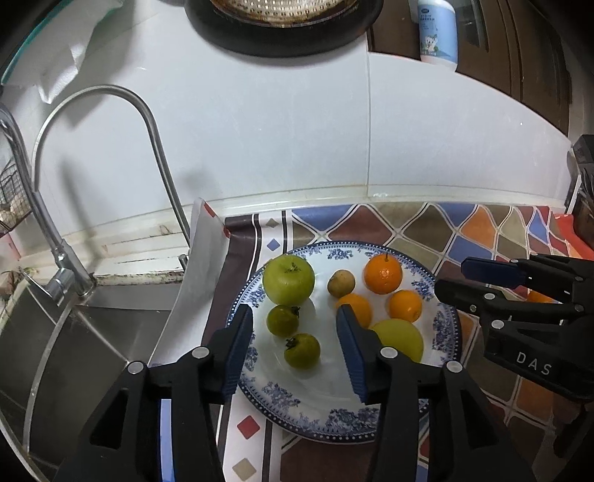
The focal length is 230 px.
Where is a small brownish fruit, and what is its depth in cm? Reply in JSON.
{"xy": [340, 283], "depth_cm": 21.4}
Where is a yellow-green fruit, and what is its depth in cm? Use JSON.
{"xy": [401, 337], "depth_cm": 13.7}
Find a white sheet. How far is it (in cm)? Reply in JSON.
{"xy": [200, 277], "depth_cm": 22.2}
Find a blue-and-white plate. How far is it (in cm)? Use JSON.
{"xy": [308, 393], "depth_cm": 14.8}
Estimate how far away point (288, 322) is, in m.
0.184
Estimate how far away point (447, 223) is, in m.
0.289
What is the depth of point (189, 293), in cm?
20.1
